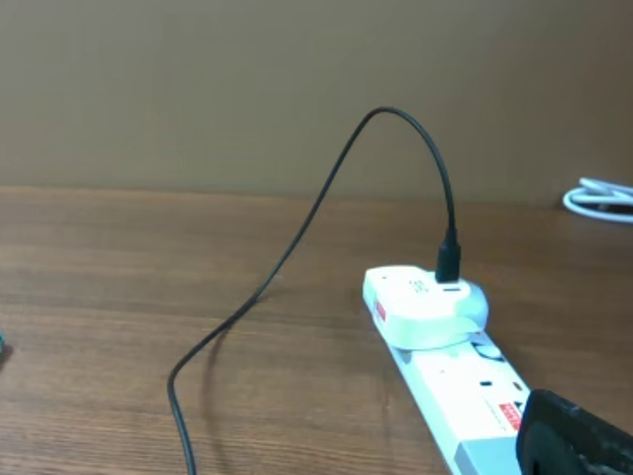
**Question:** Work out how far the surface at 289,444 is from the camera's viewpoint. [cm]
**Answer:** about 32.7 cm

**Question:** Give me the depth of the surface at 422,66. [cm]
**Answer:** about 58.8 cm

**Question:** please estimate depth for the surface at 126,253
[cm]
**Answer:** about 50.3 cm

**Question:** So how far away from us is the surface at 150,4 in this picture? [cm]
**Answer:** about 54.1 cm

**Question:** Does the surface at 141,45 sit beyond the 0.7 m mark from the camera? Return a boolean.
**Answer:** false

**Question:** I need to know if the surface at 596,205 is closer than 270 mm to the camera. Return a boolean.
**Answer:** false

